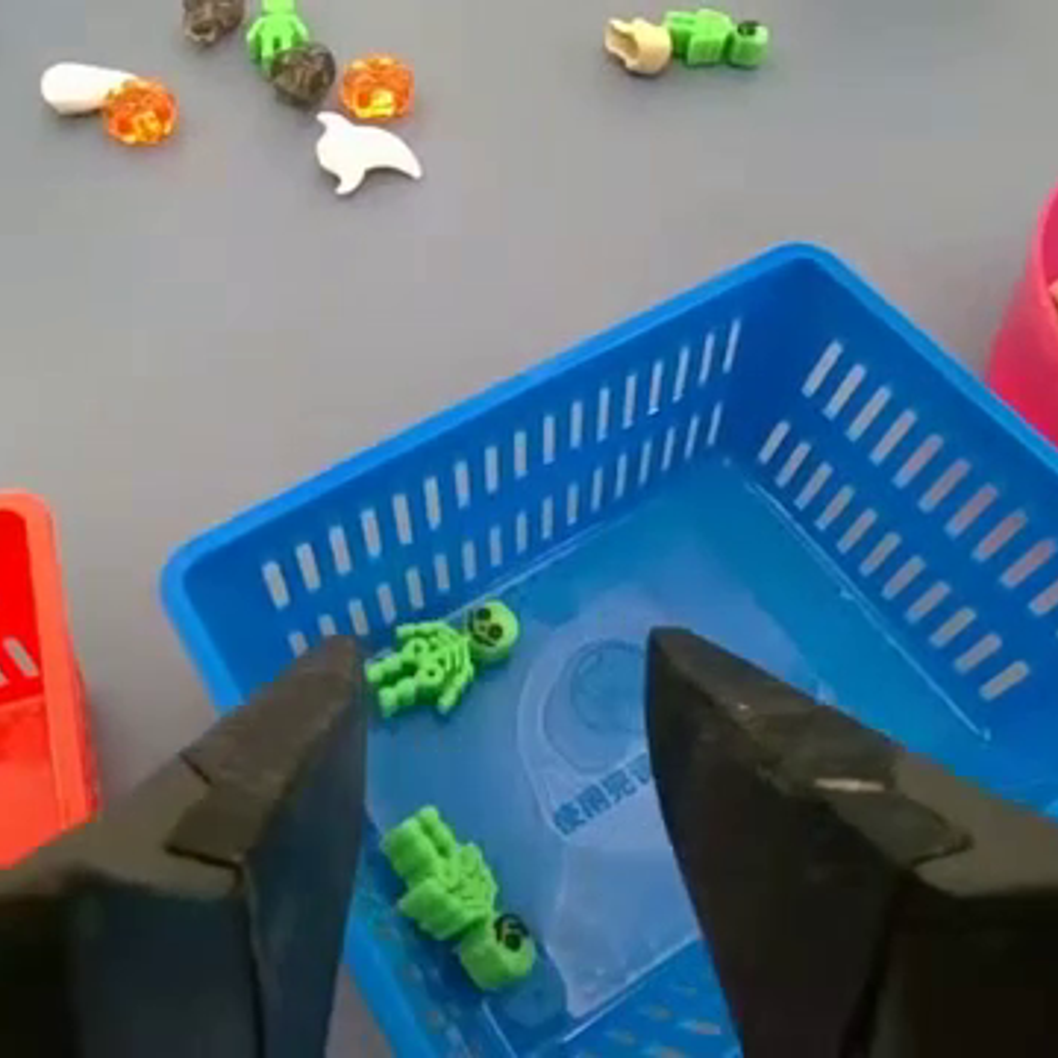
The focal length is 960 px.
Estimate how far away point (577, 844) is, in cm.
19.3
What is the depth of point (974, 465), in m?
0.18
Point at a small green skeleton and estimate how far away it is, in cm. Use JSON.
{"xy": [424, 674], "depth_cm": 20.1}
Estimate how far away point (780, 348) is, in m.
0.21
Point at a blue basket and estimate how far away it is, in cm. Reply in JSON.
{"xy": [750, 474], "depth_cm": 23.5}
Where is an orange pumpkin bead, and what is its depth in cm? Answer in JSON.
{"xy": [136, 107], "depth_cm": 30.6}
